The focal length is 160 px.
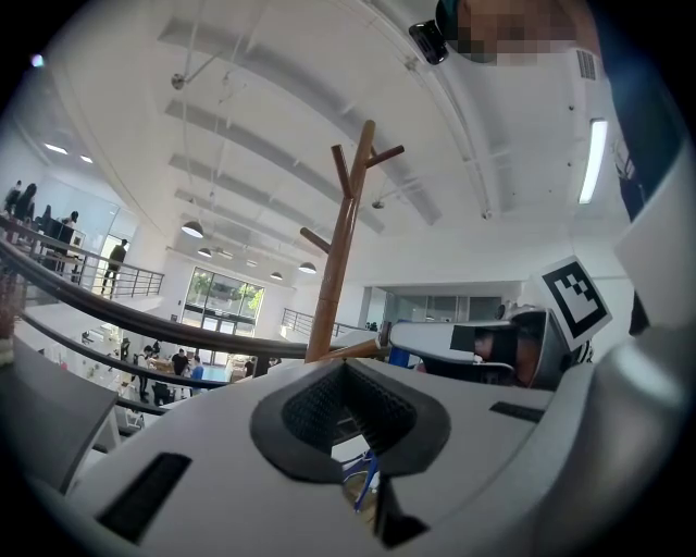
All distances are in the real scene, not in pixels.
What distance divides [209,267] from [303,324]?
4.212 m

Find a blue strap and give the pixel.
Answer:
(371, 469)

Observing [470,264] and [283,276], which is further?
[283,276]

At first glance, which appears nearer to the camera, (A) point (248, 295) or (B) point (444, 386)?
(B) point (444, 386)

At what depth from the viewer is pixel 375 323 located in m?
5.083

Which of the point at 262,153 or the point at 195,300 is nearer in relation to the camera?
the point at 262,153

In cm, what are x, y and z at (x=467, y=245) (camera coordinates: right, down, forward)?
(271.8, -72.9, 319.7)

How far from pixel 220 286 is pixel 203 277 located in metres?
0.730

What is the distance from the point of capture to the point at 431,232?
378.8cm

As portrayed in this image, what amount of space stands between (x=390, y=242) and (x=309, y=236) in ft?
14.594

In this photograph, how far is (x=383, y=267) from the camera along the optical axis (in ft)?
14.554

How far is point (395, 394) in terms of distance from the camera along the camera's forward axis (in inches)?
2.41

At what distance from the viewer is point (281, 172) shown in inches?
117.79

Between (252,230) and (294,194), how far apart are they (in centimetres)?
218.1

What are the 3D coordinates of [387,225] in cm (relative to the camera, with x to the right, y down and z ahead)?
(107.5, -137.2, 415.9)

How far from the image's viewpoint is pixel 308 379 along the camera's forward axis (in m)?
0.073

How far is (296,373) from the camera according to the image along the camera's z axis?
7.7 cm

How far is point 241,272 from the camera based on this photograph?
5635 millimetres
